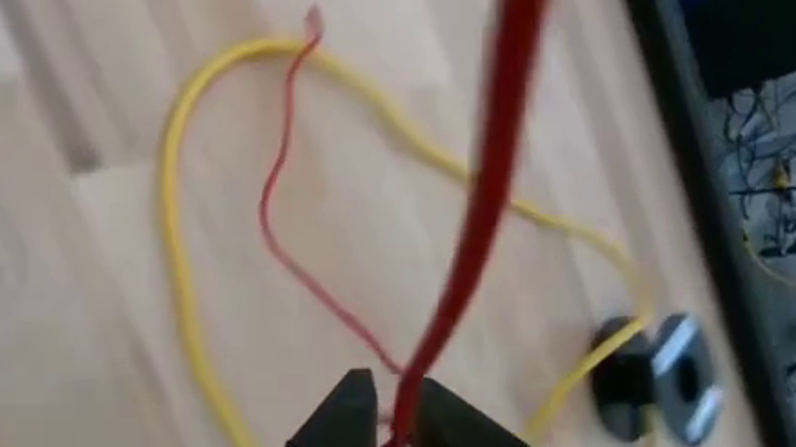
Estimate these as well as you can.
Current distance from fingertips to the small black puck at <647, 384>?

About 22.2 centimetres straight-line.

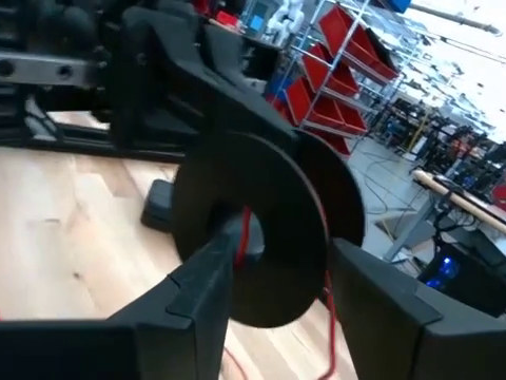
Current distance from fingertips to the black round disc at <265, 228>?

About 1.0 centimetres straight-line.

